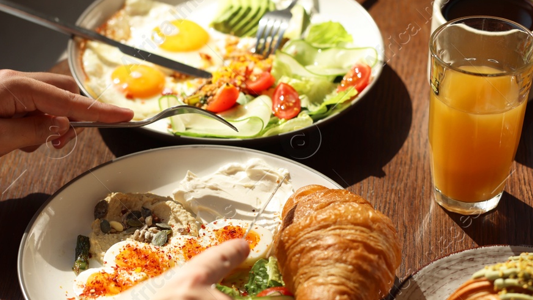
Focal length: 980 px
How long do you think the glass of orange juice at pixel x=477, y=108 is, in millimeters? Probably 136 mm.
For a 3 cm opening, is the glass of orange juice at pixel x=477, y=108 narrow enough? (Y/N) N
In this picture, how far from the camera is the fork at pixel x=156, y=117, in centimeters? 75.2 cm from the camera.
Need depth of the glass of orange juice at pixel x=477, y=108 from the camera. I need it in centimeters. Maybe 66.1 cm.
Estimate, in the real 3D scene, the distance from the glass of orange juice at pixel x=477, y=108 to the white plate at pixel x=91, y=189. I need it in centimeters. I'd say 27.8 cm.
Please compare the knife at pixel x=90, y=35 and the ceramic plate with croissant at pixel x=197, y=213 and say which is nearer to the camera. The ceramic plate with croissant is closer to the camera.
